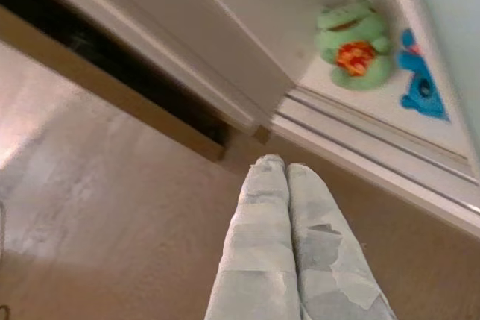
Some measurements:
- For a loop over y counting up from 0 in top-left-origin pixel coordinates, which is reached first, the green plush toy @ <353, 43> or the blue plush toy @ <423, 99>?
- the green plush toy
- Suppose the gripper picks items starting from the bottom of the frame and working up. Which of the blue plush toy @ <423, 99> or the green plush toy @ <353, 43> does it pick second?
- the green plush toy
